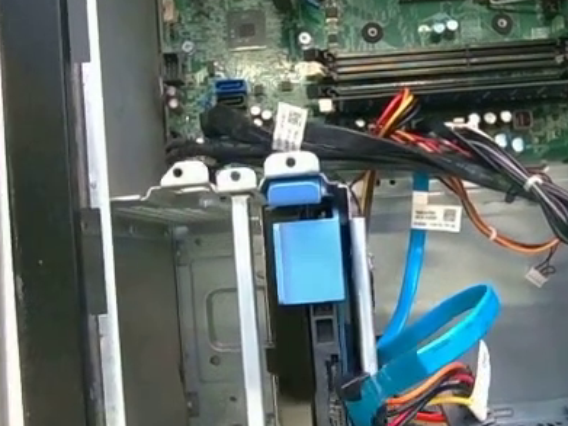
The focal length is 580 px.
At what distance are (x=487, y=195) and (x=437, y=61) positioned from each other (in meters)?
0.082

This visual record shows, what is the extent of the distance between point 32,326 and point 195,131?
0.588ft

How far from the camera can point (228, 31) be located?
335mm

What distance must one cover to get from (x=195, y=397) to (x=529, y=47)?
27.6 cm

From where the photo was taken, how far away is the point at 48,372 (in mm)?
172

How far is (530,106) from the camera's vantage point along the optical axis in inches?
12.46

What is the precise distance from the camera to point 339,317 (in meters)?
0.188

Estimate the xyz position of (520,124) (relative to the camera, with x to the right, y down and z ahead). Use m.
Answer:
(0.132, -0.050, 0.312)

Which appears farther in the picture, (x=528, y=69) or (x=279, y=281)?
(x=528, y=69)

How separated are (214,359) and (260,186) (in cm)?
18.0

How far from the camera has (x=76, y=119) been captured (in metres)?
0.179

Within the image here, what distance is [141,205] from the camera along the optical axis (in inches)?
8.36

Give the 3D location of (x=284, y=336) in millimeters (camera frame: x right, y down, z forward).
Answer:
(0, 40, 188)

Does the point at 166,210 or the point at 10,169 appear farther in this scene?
the point at 166,210

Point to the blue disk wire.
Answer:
(445,335)

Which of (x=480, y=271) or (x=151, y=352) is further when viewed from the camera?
(x=480, y=271)

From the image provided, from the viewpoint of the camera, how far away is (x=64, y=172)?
0.573 feet

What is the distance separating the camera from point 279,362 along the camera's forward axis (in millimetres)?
188
